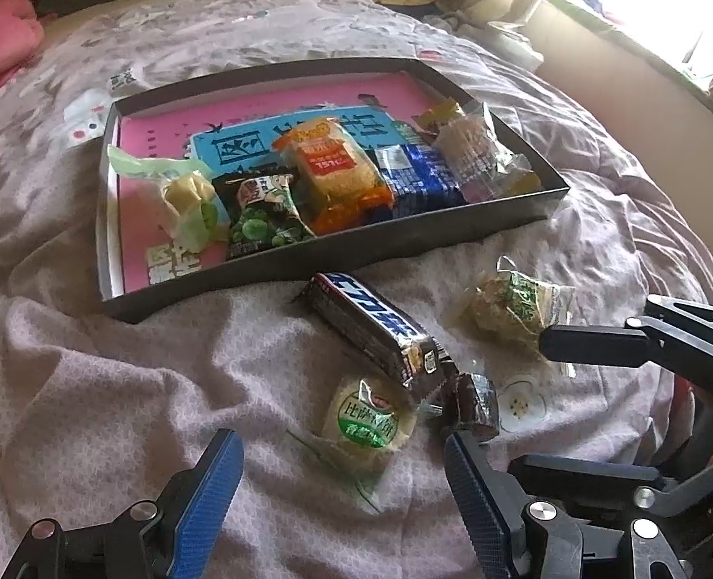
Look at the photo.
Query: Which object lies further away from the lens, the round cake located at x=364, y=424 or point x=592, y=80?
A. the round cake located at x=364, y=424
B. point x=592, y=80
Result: B
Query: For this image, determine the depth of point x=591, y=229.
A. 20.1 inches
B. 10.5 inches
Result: B
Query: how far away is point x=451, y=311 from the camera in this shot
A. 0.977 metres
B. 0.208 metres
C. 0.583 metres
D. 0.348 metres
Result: B
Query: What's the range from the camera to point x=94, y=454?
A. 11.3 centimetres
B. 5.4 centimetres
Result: A
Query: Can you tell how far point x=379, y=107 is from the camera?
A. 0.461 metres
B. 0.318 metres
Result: B
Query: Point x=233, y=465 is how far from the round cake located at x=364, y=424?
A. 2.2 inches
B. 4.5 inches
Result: A
